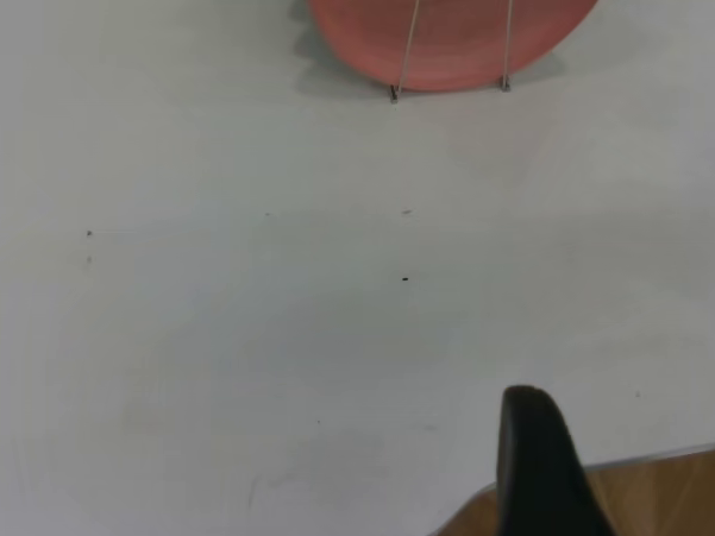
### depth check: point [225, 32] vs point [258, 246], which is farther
Point [225, 32].

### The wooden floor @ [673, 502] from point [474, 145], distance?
About 266 mm.

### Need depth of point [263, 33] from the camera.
About 578 mm.

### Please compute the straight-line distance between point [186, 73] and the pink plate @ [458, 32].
About 207 mm.

